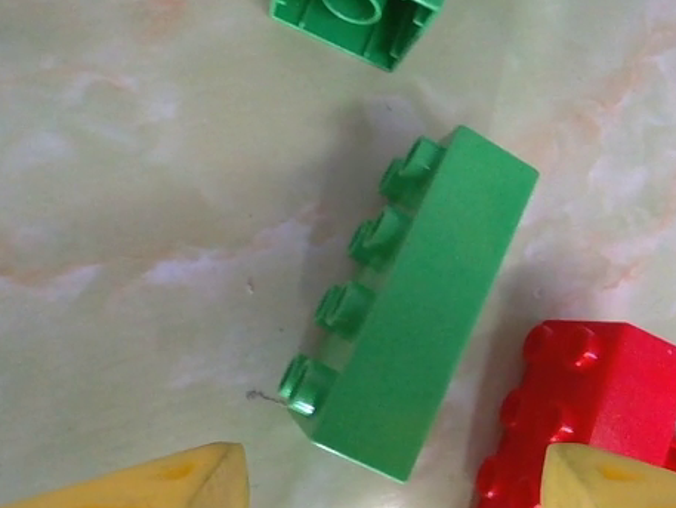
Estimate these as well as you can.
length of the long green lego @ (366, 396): 63 millimetres
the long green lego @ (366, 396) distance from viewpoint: 102 millimetres
